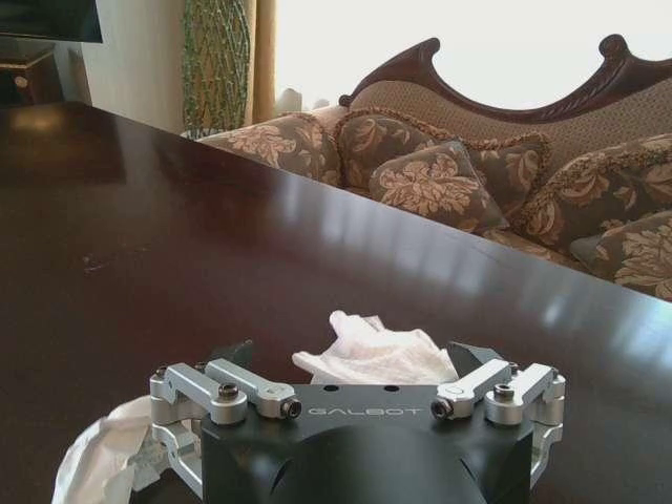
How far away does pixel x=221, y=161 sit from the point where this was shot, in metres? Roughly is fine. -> about 0.46 m
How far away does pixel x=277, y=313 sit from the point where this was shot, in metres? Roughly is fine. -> about 0.26 m
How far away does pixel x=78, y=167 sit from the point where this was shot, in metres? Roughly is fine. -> about 0.41 m
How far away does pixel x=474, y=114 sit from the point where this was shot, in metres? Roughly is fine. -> about 1.43 m
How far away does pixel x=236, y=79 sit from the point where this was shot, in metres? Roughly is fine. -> about 1.83 m
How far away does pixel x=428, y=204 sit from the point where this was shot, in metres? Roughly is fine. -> about 1.16 m
